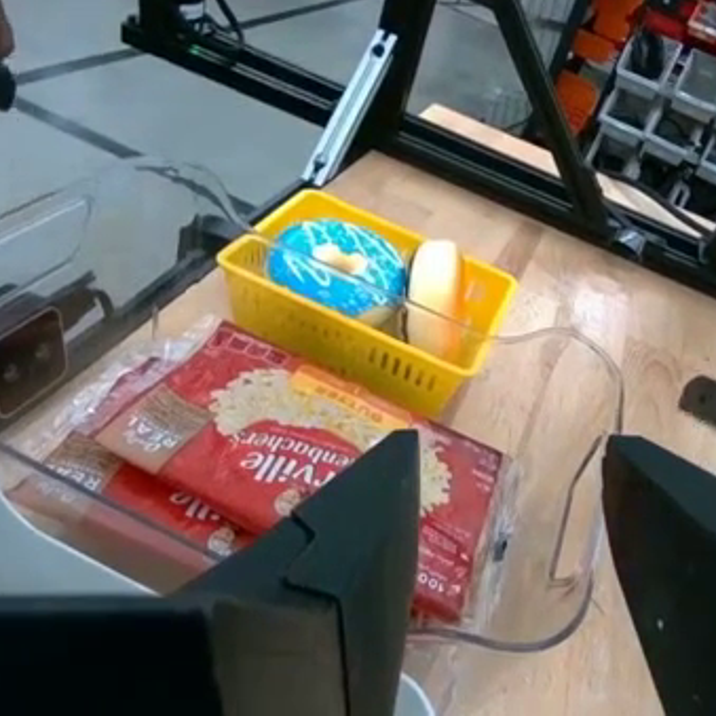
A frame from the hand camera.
Reading this image like a line of English text, which would you reach first, the pale bun or the red popcorn packet at (x=250, y=427)?
the red popcorn packet
Reading the image from left to right, which do you come to first, the red popcorn packet at (x=250, y=427) or the pale bun?
the red popcorn packet
Zoomed in at the top of this image and scrolling down, which of the blue-iced donut or the red popcorn packet at (x=250, y=427) comes into view first?
the blue-iced donut
